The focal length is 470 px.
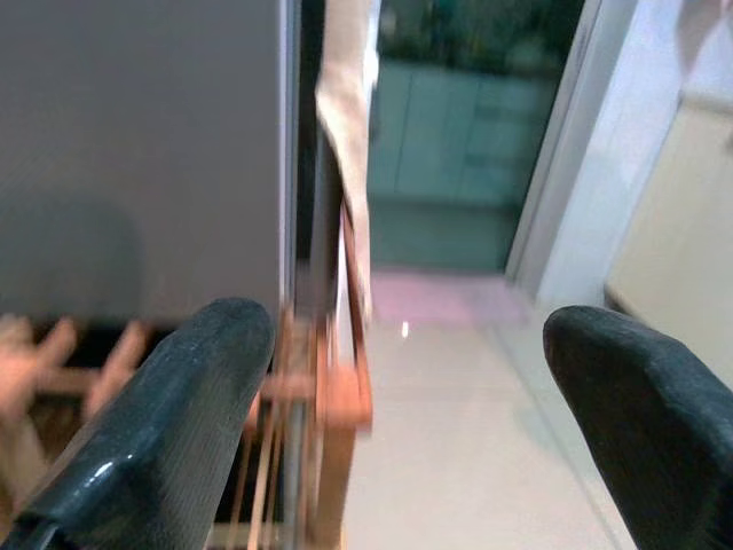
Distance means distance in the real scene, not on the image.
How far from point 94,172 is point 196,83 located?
88 mm

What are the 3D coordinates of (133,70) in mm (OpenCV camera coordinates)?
(-135, -120, 270)

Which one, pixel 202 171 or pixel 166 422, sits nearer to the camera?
pixel 166 422

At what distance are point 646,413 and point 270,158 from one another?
27.9 cm

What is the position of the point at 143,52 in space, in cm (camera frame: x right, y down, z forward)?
(-12.7, -12.8, 26.6)

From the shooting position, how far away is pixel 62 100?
0.273m

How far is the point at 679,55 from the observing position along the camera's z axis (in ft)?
4.197

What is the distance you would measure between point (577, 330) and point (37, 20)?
1.011ft

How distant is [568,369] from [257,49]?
0.257 m

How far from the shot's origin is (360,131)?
303 millimetres

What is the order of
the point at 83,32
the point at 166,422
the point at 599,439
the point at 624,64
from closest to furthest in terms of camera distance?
the point at 166,422, the point at 599,439, the point at 83,32, the point at 624,64

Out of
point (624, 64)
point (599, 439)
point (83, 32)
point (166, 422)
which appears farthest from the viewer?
point (624, 64)

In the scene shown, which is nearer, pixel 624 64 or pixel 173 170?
pixel 173 170

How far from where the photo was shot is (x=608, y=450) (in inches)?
3.15

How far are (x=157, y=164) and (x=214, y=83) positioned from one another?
6.4 centimetres

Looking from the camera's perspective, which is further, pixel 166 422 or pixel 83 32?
pixel 83 32

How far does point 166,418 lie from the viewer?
0.060 meters

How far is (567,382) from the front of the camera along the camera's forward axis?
95 millimetres

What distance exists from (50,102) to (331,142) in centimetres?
16.4

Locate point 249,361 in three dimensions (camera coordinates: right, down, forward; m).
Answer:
(-0.022, 0.015, 0.087)

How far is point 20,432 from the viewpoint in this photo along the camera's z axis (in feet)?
0.966

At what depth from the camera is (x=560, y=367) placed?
98 millimetres

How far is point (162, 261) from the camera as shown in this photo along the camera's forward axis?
1.095 feet
